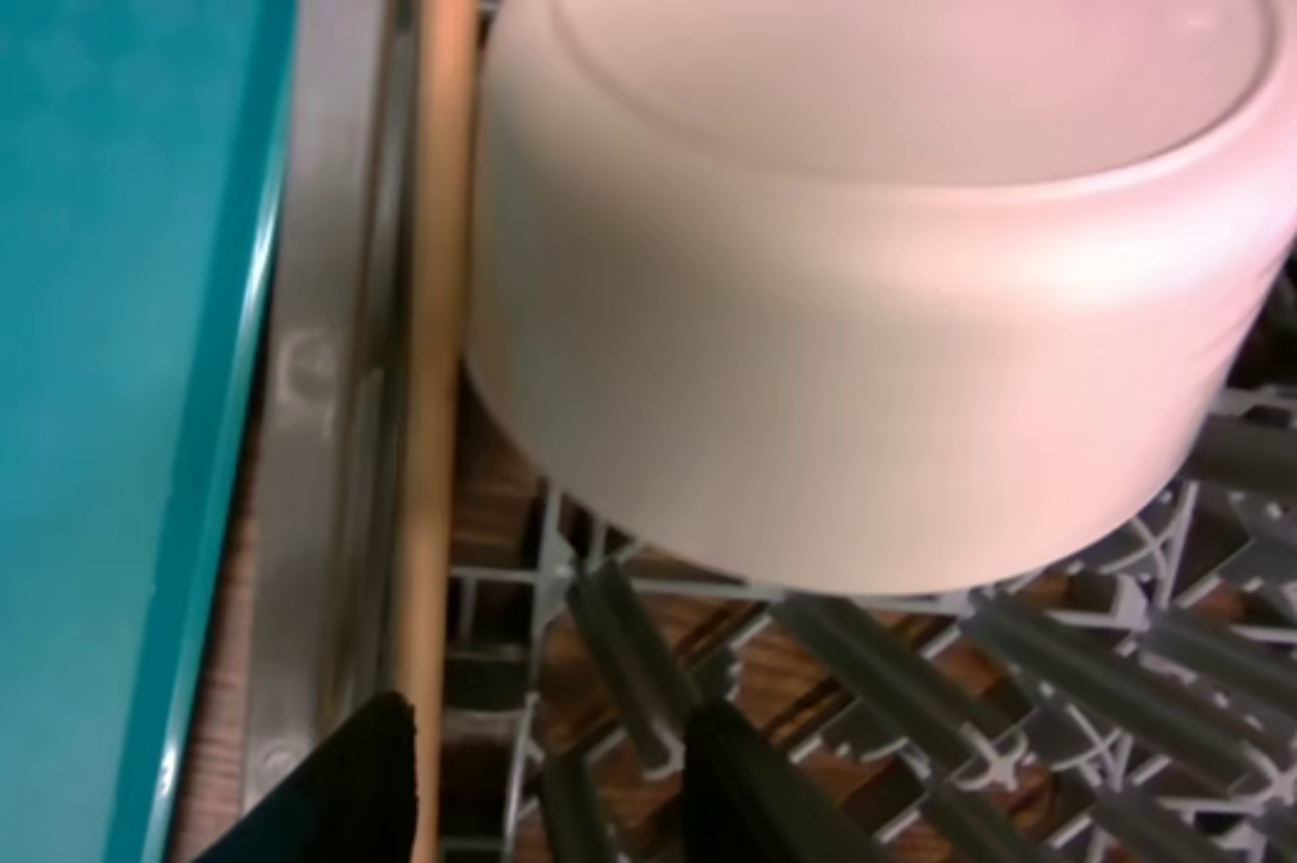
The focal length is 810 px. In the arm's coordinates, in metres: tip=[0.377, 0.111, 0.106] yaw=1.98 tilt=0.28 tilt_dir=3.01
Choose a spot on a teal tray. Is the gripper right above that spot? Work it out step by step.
Teal tray: pixel (21, 147)
Going straight down, the gripper lands at: (486, 513)
Gap right in the picture ≈ -0.101 m
Gap up in the picture ≈ 0.082 m
Picture right, in the arm's axes = (cos(yaw), sin(yaw)) = (cos(1.98), sin(1.98)) = (-0.398, 0.917)
Picture up, in the arm's axes = (-sin(yaw), cos(yaw)) = (-0.917, -0.398)
Move = gap right * picture right + gap up * picture up = -0.101 * (-0.398, 0.917) + 0.082 * (-0.917, -0.398) = (-0.035, -0.125) m
New position = tip + move = (0.377, 0.111) + (-0.035, -0.125) = (0.342, -0.014) m
Length of the move = sqrt((-0.035)^2 + (-0.125)^2) = 0.130 m
Lined up (within 0.02 m)? 0.130 >= 0.02, so no
